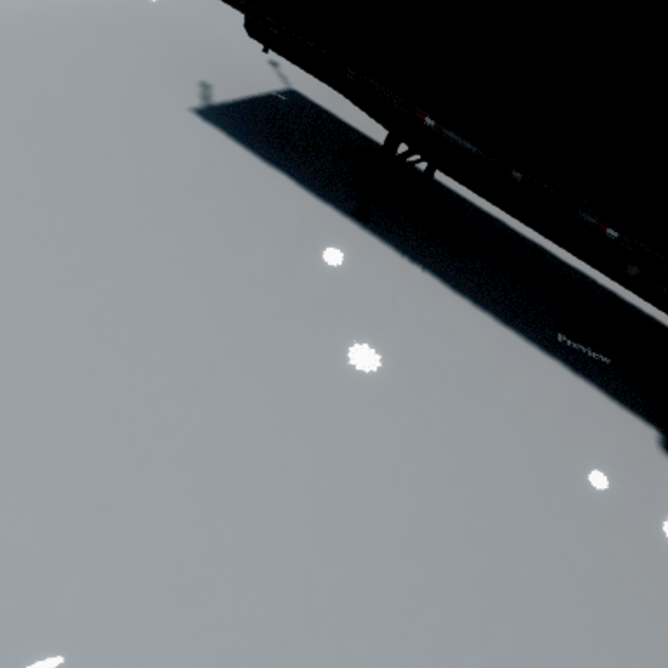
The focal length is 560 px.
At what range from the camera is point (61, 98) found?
6264mm

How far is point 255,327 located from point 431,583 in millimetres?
2391

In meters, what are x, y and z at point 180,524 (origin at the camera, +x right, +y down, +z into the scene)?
(-0.93, 1.15, 3.41)

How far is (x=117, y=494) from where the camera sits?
11.2 ft

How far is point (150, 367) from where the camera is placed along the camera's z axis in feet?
13.5

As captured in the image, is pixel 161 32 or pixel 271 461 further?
pixel 161 32

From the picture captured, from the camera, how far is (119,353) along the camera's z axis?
13.6 feet

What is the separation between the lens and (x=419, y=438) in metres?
4.47

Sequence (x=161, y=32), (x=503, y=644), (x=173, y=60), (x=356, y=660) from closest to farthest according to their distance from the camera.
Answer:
(x=356, y=660)
(x=503, y=644)
(x=173, y=60)
(x=161, y=32)

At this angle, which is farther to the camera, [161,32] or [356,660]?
[161,32]

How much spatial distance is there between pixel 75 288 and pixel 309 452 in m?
2.25

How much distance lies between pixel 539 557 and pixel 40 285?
4266 mm

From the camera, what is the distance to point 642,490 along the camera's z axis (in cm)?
489

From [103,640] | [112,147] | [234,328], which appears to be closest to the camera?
[103,640]

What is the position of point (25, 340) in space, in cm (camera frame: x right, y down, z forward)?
(-216, 4, 394)

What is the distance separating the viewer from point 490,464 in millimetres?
4532

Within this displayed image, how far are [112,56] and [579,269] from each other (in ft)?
22.4

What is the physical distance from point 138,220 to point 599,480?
4.57 meters

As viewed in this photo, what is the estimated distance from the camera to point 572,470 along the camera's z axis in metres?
4.80

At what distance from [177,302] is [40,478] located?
1.78 metres

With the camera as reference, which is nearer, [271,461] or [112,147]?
[271,461]

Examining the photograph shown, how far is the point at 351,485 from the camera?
3.97 metres

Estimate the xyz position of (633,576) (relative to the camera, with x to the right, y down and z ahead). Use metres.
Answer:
(2.28, 1.83, 4.23)
